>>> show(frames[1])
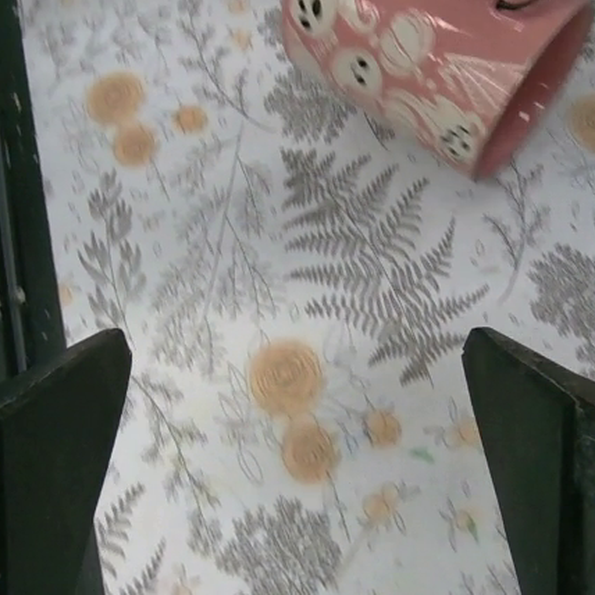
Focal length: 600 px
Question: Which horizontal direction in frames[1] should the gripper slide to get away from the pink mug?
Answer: left

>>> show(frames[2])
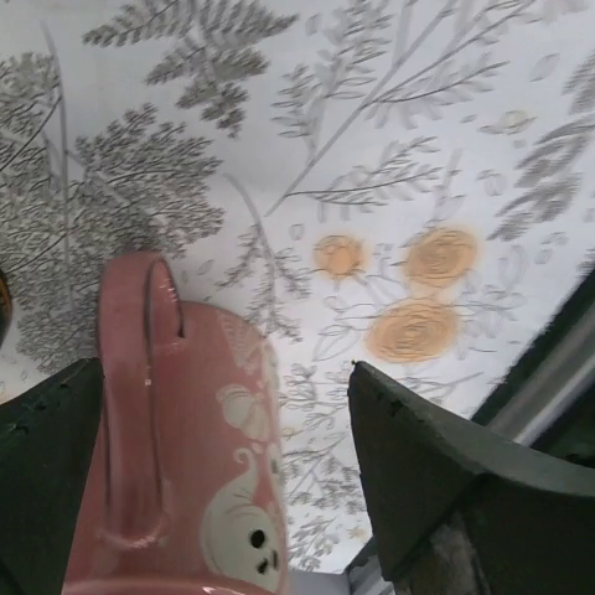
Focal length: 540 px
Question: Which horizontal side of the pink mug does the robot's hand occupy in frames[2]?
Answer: right

